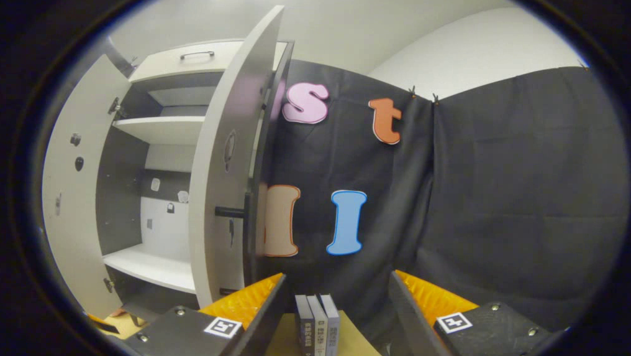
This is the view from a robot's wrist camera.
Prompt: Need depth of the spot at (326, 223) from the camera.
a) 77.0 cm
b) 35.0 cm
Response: a)

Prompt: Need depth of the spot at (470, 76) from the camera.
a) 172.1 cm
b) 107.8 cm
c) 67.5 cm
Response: c)

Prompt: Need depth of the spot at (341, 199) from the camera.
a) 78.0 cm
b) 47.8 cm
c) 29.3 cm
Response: a)

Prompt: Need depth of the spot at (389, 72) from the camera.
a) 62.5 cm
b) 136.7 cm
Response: b)

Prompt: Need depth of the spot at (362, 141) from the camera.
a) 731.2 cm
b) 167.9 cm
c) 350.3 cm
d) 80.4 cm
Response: d)

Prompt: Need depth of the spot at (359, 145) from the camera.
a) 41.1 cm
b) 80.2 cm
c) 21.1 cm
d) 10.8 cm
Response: b)

